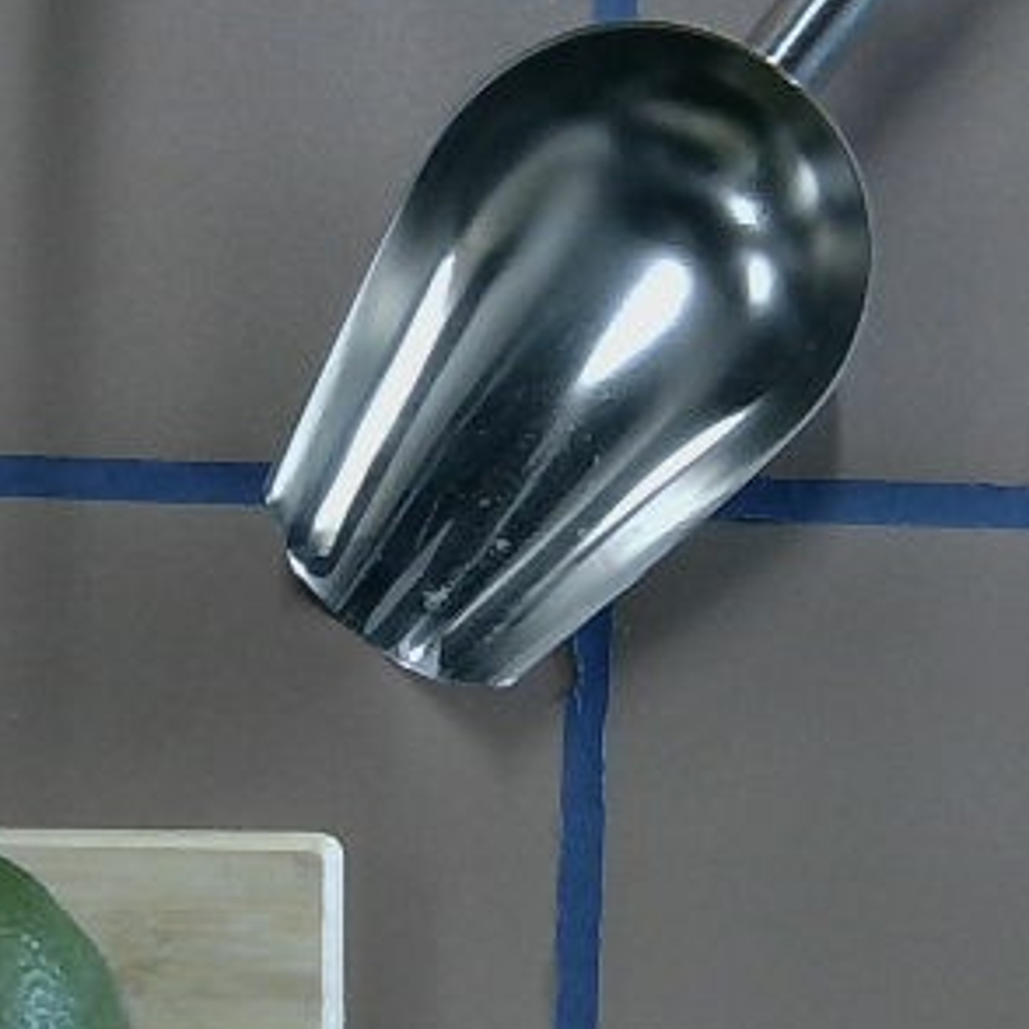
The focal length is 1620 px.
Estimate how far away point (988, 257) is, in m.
0.37
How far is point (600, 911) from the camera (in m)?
0.37
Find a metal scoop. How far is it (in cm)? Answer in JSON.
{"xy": [610, 302], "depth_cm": 34.9}
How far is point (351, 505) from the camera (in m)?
0.36
